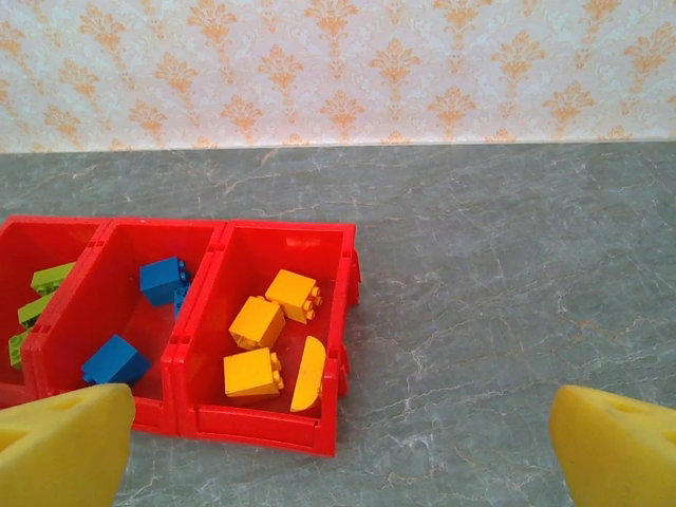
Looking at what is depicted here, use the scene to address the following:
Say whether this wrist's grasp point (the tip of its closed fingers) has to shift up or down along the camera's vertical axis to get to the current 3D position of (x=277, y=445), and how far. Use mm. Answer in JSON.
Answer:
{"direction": "down", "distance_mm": 108}

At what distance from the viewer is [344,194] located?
50.1 centimetres

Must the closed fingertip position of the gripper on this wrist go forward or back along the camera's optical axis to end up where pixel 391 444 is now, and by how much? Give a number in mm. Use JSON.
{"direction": "forward", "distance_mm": 228}

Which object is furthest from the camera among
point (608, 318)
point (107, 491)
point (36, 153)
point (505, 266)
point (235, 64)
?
point (36, 153)

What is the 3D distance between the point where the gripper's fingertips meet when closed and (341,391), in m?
0.248

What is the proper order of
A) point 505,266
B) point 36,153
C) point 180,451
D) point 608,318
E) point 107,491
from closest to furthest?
point 107,491, point 180,451, point 608,318, point 505,266, point 36,153

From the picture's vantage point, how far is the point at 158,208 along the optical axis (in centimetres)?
52.2

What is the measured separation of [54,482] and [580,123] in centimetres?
61.3

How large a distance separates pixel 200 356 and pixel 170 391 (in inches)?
1.25

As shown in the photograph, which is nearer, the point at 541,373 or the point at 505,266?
the point at 541,373

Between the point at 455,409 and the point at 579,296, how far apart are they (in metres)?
0.164

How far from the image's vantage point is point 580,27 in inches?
17.49

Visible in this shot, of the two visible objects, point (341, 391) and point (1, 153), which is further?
point (1, 153)

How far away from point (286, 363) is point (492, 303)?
19.9 centimetres

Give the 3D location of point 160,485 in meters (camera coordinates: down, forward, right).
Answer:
(0.185, 0.321, -0.143)

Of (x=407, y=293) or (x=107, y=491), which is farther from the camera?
(x=407, y=293)

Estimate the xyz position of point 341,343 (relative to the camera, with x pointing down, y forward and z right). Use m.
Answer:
(0.068, 0.301, 0.000)

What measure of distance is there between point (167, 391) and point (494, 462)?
0.817ft

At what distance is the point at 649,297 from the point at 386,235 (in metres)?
0.254

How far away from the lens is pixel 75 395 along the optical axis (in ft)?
0.273

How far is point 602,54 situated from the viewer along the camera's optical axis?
46.2 centimetres

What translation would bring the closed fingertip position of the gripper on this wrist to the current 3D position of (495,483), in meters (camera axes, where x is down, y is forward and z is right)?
(0.134, 0.204, 0.111)

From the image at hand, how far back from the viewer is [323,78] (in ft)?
1.709

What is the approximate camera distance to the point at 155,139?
0.618 meters

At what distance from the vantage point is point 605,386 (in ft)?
1.086

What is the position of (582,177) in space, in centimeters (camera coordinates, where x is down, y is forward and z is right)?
(-8.4, 47.9, 28.1)

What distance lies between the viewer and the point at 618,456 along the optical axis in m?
0.072
